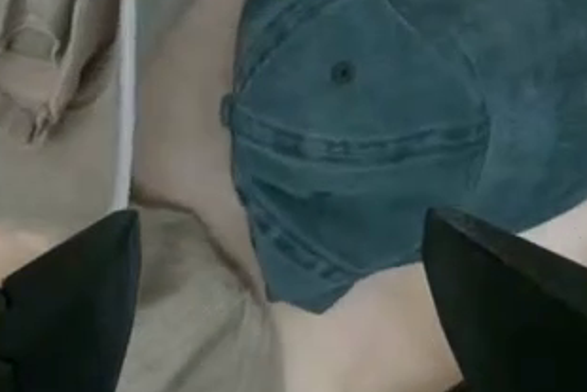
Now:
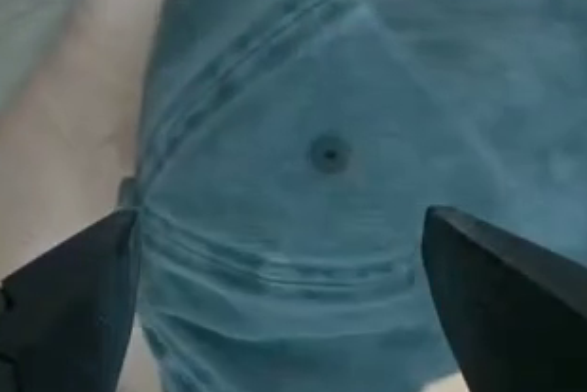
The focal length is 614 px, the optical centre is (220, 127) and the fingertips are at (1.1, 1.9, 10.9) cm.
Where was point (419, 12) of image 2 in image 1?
out of view
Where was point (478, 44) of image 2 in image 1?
[469, 3]
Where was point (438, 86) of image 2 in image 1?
[431, 32]
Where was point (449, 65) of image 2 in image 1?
[446, 17]
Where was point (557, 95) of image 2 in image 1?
[528, 39]
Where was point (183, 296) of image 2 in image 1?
[257, 163]
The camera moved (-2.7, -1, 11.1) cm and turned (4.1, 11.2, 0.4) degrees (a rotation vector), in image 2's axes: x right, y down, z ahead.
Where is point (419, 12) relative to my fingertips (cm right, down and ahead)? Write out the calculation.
Same point in image 1: out of view, so can't triangulate
Depth by eye ≈ 21.6 cm
Right of the camera = (x - centre x) · depth / focal length = (419 - 220) · 21.6 / 614 = 7.0 cm
Down from the camera = (y - centre y) · depth / focal length = (12 - 127) · 21.6 / 614 = -4.0 cm
From the fingertips = (right, down, depth) - fingertips = (7.0, -4.0, 21.6) - (1.1, 1.9, 10.9) = (5.9, -5.9, 10.7) cm
Between the fingers? no
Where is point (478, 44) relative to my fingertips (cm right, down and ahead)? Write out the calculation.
Same point in image 1: (469, 3)
Lens distortion: small
Corrected for the turn = (469, 3) rotated by (-4.1, -11.2, -0.4) degrees = (335, 53)
Parallax in x = 335 - 478 = -143 px
Pixels from centre = 335 - 220 = 115 px
Depth = (focal length · move right - pixels from centre · move ahead) / parallax = (614 · (-2.7) - 115 · 11.1) / (-143) = (-1657.8 - 1276.5) / (-143) = -2934.3 / (-143) = 20.5 cm
Right of the camera = (x - centre x) · depth / focal length = (478 - 220) · 20.5 / 614 = 8.6 cm
Down from the camera = (y - centre y) · depth / focal length = (44 - 127) · 20.5 / 614 = -2.8 cm
From the fingertips = (right, down, depth) - fingertips = (8.6, -2.8, 20.5) - (1.1, 1.9, 10.9) = (7.5, -4.7, 9.6) cm
Between the fingers? no
